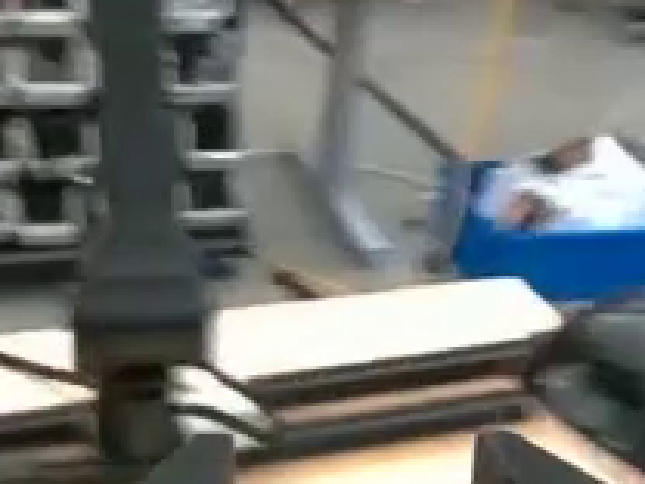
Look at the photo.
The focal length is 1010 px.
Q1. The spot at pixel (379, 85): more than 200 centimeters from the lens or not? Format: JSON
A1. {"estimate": true}

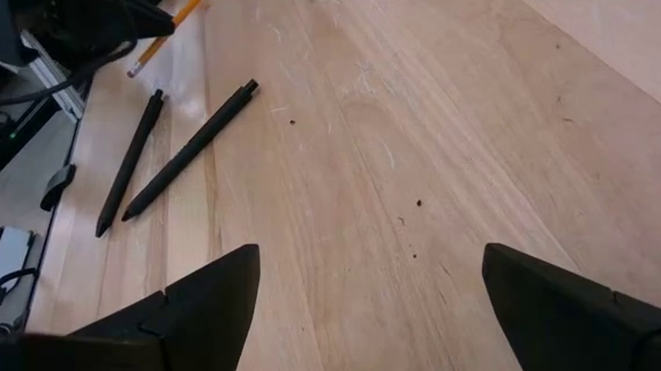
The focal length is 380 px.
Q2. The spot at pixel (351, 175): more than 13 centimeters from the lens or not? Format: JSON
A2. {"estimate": true}

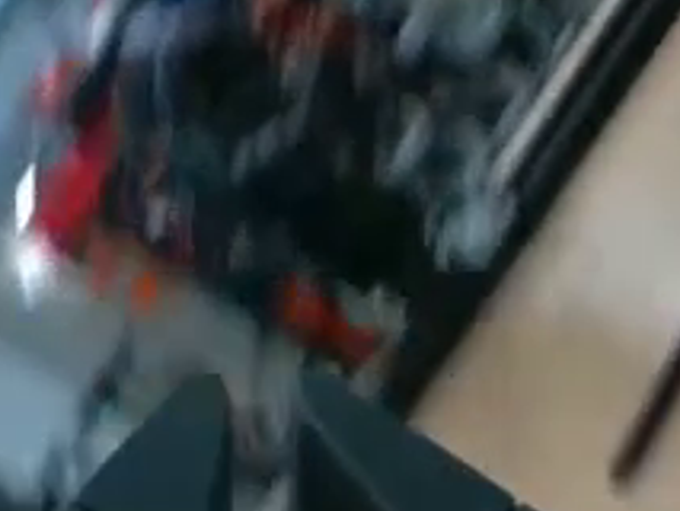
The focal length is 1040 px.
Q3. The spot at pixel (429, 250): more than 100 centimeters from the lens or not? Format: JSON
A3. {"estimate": false}

